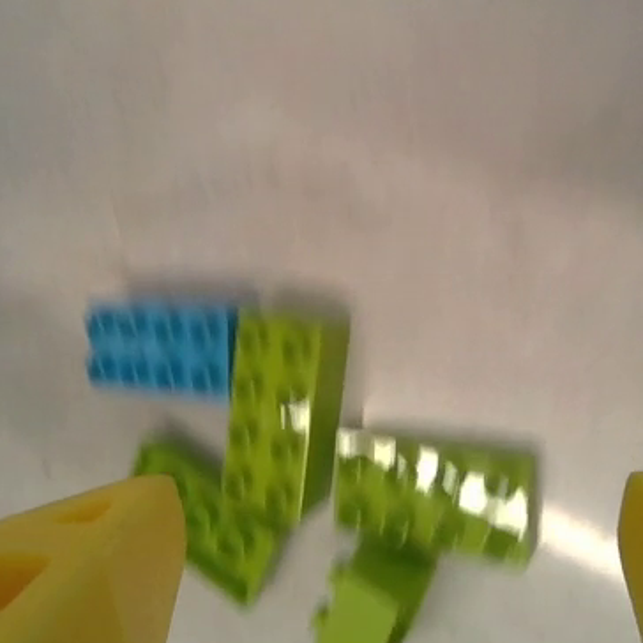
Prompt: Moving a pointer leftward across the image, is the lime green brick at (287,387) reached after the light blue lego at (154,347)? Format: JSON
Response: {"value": "no"}

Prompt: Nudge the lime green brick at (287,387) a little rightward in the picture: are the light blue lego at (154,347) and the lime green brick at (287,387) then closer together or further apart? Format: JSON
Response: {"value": "further apart"}

